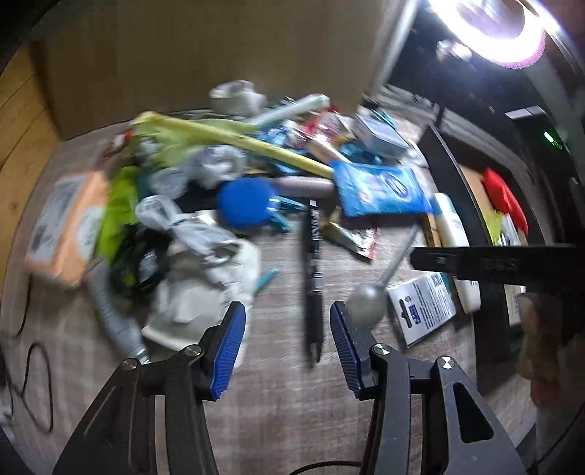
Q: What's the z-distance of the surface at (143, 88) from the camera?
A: About 215 millimeters.
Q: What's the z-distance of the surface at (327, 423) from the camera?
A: About 137 millimeters.
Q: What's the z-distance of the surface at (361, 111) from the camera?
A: About 321 millimeters.
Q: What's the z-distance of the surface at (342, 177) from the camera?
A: About 207 millimeters.
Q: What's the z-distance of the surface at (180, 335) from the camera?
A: About 136 millimeters.
